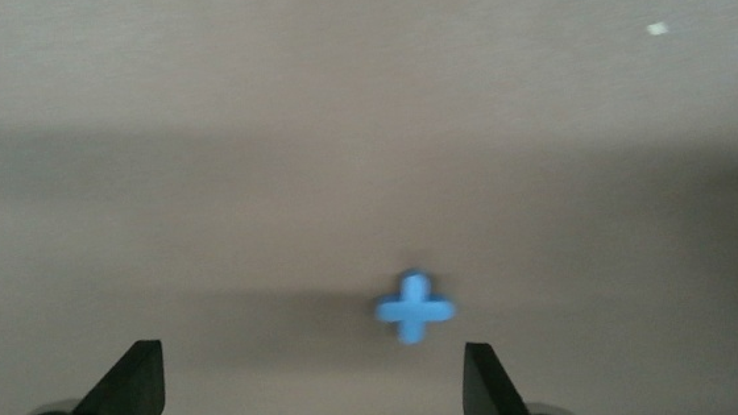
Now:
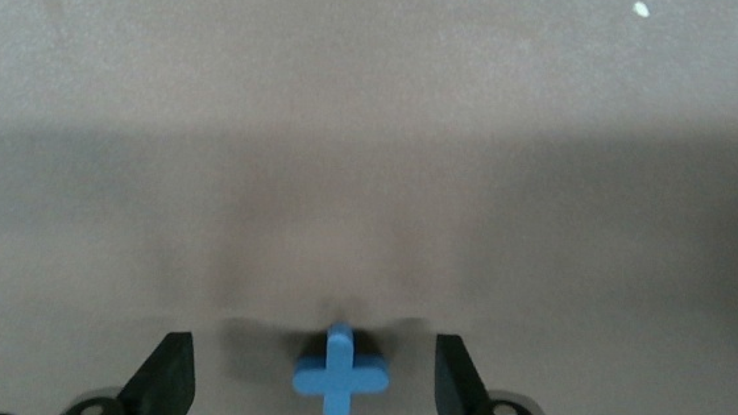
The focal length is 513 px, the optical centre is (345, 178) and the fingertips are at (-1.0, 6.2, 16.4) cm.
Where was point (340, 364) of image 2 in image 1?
[414, 297]
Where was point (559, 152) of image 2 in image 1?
[587, 139]
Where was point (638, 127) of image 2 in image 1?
[652, 120]
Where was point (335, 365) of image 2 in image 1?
[410, 298]
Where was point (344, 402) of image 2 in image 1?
[418, 328]
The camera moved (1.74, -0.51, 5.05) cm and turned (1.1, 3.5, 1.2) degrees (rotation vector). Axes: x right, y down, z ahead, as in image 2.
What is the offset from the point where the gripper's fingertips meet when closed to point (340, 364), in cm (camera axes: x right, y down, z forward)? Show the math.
Same point in image 1: (414, 297)
Lens distortion: small
With the camera's turn undone = (414, 297) rotated by (-1.1, -3.5, -1.2) degrees = (385, 305)
Shift in y = 305 - 364 = -59 px
Pixels from centre = 305 - 178 = 127 px
Depth = (focal length * move down - pixels from centre * move ahead) / shift = (513 * (-0.51) - 127 * 5.05) / (-59) = (-261.63 - 641.35) / (-59) = -902.98 / (-59) = 15.3 cm
Right of the camera = (x - centre x) * depth / focal length = (340 - 345) * 15.3 / 513 = -0.1 cm
Down from the camera = (y - centre y) * depth / focal length = (364 - 178) * 15.3 / 513 = 5.5 cm
Offset = (right, down, depth) - fingertips = (-0.1, 5.5, 15.3) - (-1.0, 6.2, 16.4) = (0.9, -0.7, -1.1) cm
Between the fingers? yes
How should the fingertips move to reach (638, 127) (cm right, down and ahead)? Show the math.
Same point in image 1: (652, 120)
Lens distortion: small
With the camera's turn undone = (652, 120) rotated by (-1.1, -3.5, -1.2) degrees = (609, 126)
Shift in x = 609 - 638 = -29 px
Pixels from centre = 609 - 345 = 264 px
Depth = (focal length * move right - pixels from centre * move ahead) / shift = (513 * 1.74 - 264 * 5.05) / (-29) = (892.62 - 1333.2) / (-29) = -440.58 / (-29) = 15.2 cm
Right of the camera = (x - centre x) * depth / focal length = (638 - 345) * 15.2 / 513 = 8.7 cm
Down from the camera = (y - centre y) * depth / focal length = (127 - 178) * 15.2 / 513 = -1.5 cm
Offset = (right, down, depth) - fingertips = (8.7, -1.5, 15.2) - (-1.0, 6.2, 16.4) = (9.7, -7.7, -1.2) cm
Between the fingers? no
